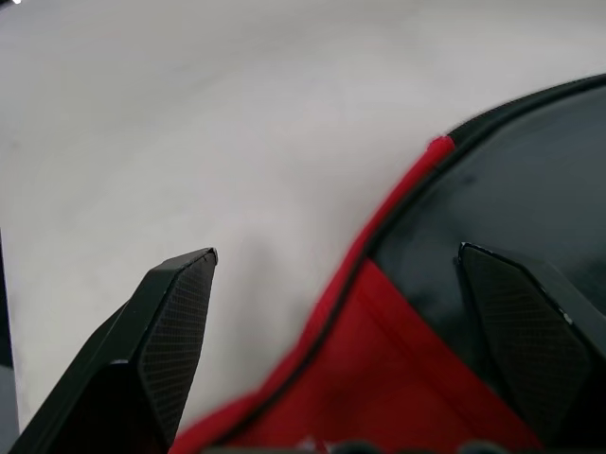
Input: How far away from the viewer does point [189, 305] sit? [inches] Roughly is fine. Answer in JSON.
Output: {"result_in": 3}
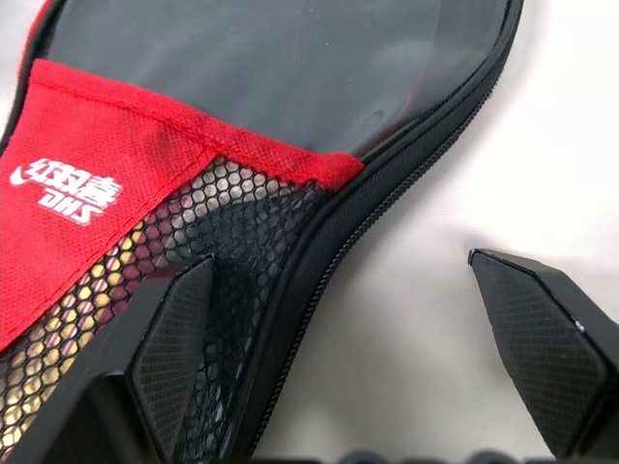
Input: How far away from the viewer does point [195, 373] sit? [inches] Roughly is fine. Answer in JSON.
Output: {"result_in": 3}
